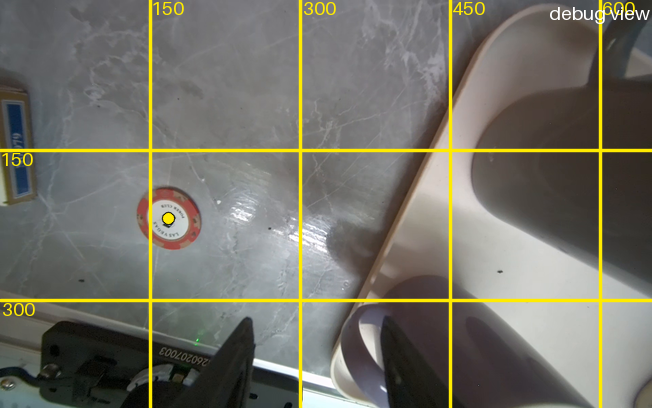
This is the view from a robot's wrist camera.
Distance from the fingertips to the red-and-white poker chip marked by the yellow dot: 0.119m.
